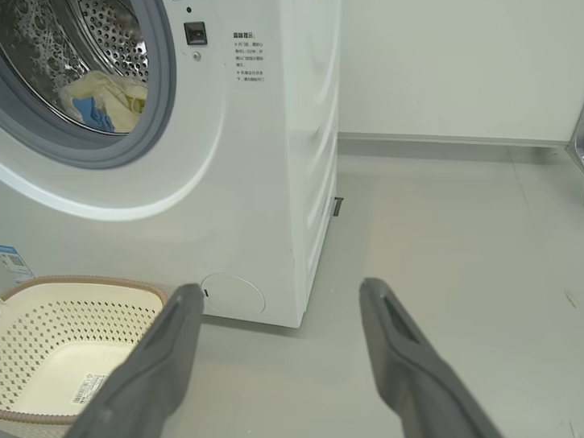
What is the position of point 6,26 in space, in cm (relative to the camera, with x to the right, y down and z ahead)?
(-42.2, -28.5, 58.5)

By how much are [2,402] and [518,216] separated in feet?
3.433

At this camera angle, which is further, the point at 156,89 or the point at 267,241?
the point at 267,241

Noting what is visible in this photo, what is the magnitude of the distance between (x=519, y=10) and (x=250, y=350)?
0.899m

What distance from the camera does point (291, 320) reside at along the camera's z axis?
64.5cm

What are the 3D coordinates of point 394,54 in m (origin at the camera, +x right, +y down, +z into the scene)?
(0.242, -0.390, 0.979)

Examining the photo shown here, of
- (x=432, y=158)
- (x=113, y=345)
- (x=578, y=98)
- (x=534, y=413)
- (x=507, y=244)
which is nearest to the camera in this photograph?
(x=534, y=413)

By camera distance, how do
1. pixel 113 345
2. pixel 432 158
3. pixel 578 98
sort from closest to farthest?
1. pixel 113 345
2. pixel 578 98
3. pixel 432 158

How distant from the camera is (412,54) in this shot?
3.188 feet

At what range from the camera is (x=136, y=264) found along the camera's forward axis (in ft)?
2.125

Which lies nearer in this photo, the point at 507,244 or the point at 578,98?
the point at 507,244

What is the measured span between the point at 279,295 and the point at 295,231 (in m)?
0.124

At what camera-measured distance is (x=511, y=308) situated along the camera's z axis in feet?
2.300

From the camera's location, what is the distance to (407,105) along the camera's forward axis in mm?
1043

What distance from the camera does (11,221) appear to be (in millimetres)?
655

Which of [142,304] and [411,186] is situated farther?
[411,186]

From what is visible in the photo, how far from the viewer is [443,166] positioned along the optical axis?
3.618 ft

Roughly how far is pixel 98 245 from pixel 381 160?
78.5cm

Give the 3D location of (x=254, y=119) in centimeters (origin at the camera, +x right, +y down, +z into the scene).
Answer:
(-4.1, -10.8, 44.3)

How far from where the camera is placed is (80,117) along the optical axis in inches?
25.01

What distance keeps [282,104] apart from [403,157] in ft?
2.616

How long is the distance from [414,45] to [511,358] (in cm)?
71.1

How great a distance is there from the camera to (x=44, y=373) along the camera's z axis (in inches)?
25.21
